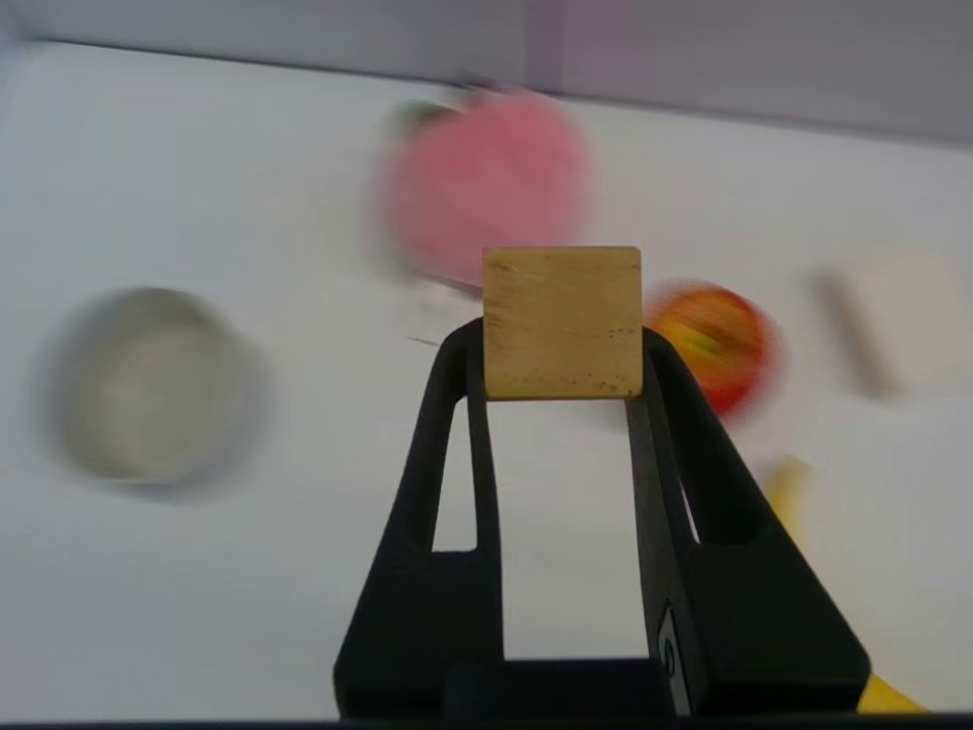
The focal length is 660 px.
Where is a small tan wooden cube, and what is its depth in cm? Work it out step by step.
Pixel: (563, 292)
Edge pixels: (483, 323), (641, 323)
Apparent size = 641 - 483 = 158 px
Actual size ≈ 2.7 cm
Distance = focal length × actual size / apparent size = 660 × 2.7 / 158 = 11.3 cm
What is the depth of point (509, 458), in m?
0.41
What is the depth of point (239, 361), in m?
0.44
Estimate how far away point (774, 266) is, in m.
0.44
